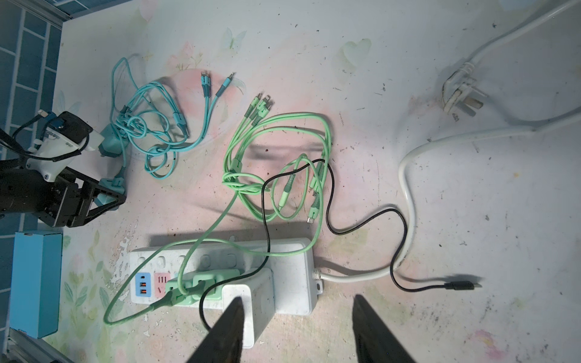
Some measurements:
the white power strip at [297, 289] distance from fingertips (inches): 5.9
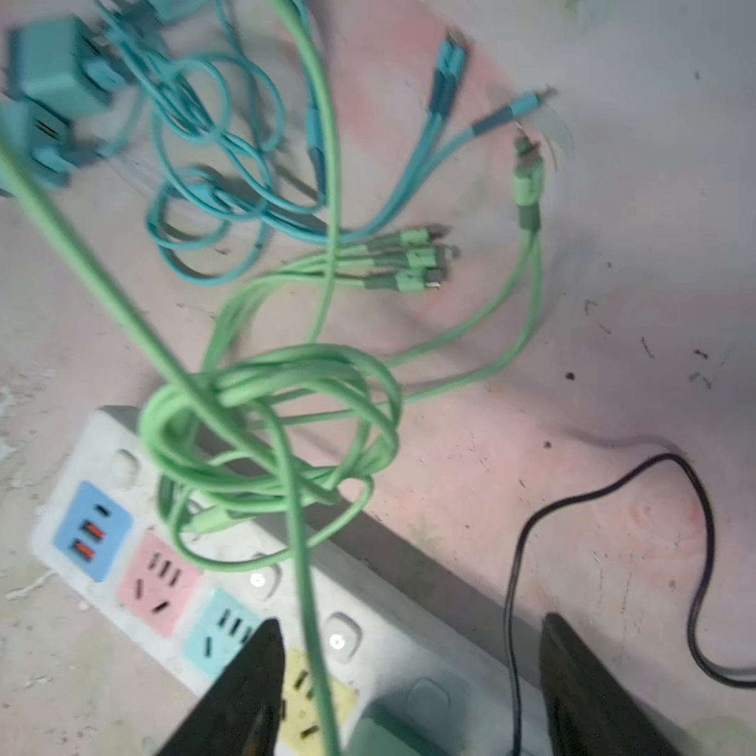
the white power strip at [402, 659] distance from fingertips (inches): 3.6
